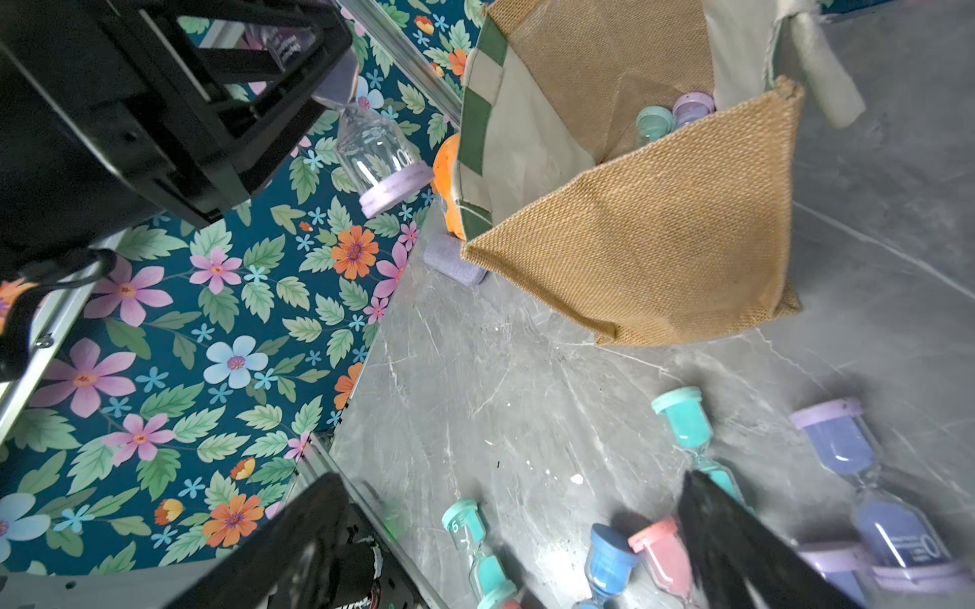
> find the forward offset of the canvas bag at (645, 237) from the fingertips along the tool axis
Report lengths in millimetres. A rough figure will do. Tell me briefly.
Approximately 151 millimetres.
> how much sideways and how much vertical for the gripper to target the canvas bag at (645, 237)
Report lengths in millimetres. A rough figure will do. Tell me briefly.
Jog 90 millimetres to the right and 22 millimetres up.
